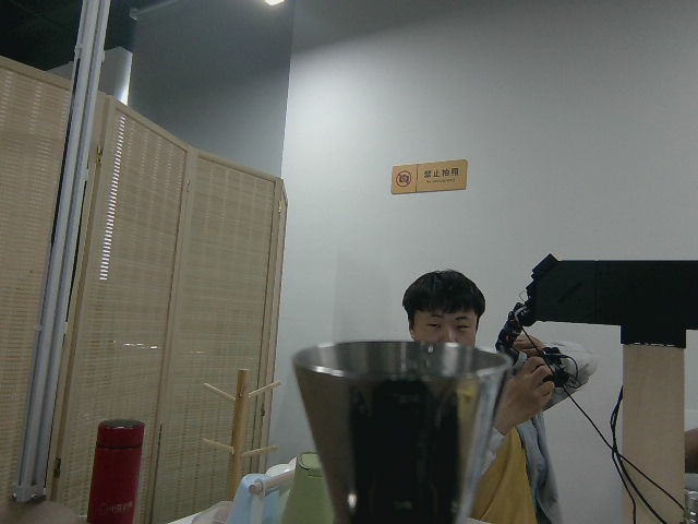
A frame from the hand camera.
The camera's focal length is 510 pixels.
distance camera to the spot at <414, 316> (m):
1.21
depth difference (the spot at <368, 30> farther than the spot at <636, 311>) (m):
1.97
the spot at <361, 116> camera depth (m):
2.80
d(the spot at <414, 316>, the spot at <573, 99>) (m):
1.61
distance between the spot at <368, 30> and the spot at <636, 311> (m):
2.46
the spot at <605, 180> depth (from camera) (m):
2.16
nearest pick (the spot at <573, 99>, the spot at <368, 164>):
spot at <573, 99>
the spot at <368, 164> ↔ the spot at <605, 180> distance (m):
1.16
